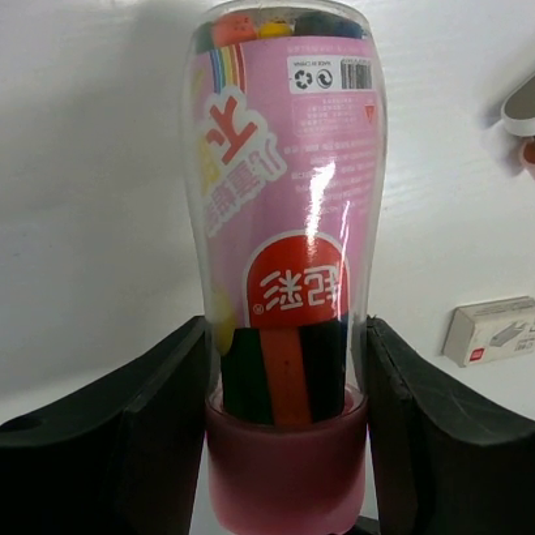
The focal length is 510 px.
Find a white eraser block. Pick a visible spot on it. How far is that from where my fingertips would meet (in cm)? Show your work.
Where the fingertips would meet: at (284, 328), depth ≈ 14.9 cm
White eraser block: at (489, 332), depth ≈ 27.2 cm
Forward = object depth − fingertip depth = 27.2 − 14.9 = 12.3 cm
Right of the fingertips ≈ 10.4 cm
Down from the fingertips ≈ 1.8 cm
Distance = √(forward² + right² + down²) = √(12.3² + 10.4² + 1.8²) = 16.2 cm
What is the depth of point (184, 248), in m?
0.196
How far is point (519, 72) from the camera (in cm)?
22.0
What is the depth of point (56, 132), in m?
0.160
